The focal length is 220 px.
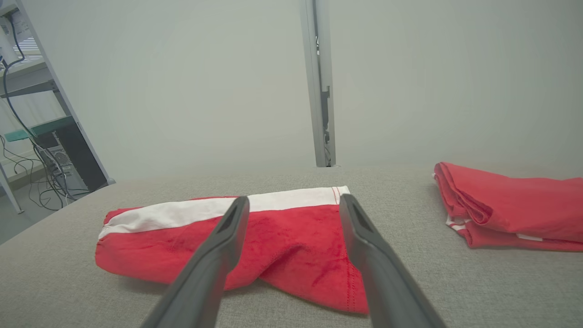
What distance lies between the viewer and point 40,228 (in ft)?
1.407

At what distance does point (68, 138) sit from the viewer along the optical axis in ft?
4.372

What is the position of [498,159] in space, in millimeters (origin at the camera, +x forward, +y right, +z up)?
(671, 638, 72)

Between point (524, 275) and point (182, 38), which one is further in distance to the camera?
point (182, 38)

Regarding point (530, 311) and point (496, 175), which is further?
point (496, 175)

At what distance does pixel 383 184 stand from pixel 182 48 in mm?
738

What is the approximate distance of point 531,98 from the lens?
0.578m

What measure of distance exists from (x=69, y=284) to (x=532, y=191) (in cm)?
58.2

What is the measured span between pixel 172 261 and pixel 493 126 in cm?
85.2

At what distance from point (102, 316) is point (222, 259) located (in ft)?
0.860

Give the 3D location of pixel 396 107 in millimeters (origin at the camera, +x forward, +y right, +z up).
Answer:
(669, 318, 224)

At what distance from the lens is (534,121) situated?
1.973 ft

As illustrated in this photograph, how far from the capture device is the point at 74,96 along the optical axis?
34.12 inches

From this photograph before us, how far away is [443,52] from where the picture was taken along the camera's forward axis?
0.579 metres

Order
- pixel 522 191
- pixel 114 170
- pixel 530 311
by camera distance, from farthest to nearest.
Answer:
pixel 114 170
pixel 522 191
pixel 530 311

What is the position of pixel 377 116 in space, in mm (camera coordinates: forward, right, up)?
(693, 267, 205)

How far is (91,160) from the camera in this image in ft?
4.660

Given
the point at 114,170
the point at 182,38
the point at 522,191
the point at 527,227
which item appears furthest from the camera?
the point at 114,170

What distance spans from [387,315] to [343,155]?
2.456 feet

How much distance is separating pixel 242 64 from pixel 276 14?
0.551ft

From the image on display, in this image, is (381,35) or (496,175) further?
(381,35)

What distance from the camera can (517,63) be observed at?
1.805ft

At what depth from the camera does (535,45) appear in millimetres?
523
